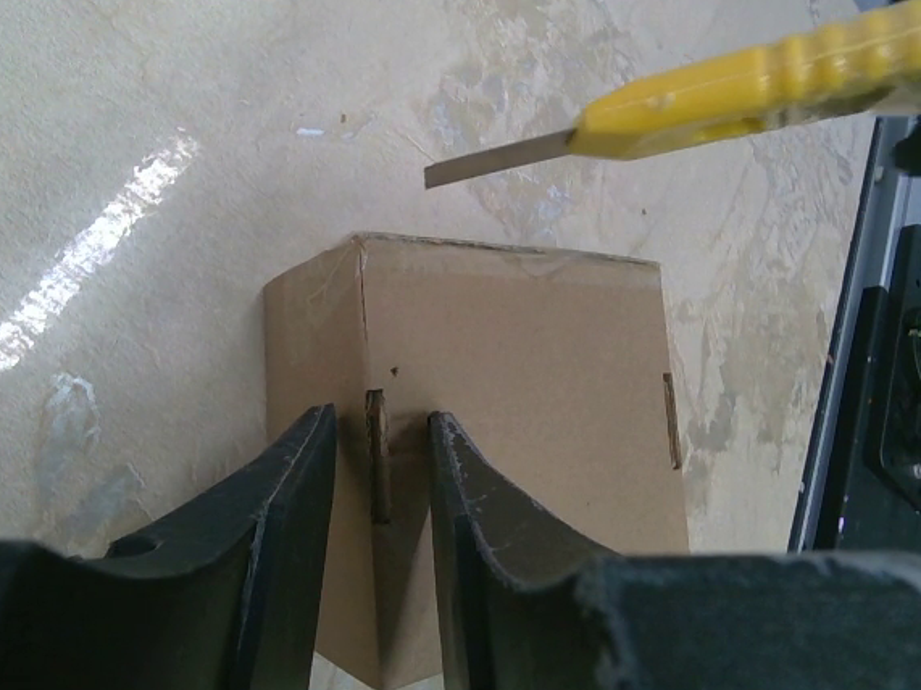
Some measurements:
Question: If you were aiming the camera, would you swing it right or left to put the knife near (744, 81) dead centre?
Answer: right

Question: In the camera image, with column numbers increasing leftward, does the knife near (744, 81) have a larger or smaller column number than the gripper?
Answer: smaller

